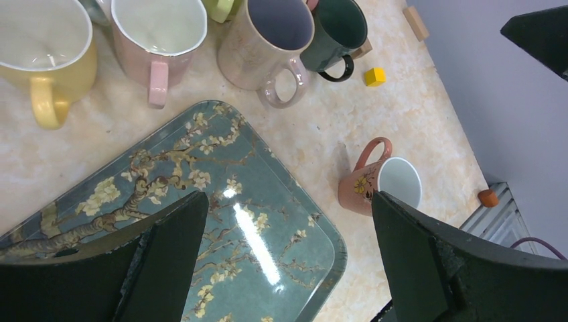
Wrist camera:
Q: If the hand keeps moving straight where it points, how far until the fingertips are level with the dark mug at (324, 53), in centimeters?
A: 30.6 cm
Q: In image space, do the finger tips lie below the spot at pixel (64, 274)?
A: no
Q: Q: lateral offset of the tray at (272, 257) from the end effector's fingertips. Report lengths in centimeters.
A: 2.1 cm to the left
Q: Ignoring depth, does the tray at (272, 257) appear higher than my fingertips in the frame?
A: no
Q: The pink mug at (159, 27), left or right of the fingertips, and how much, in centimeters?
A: 14.5 cm to the left
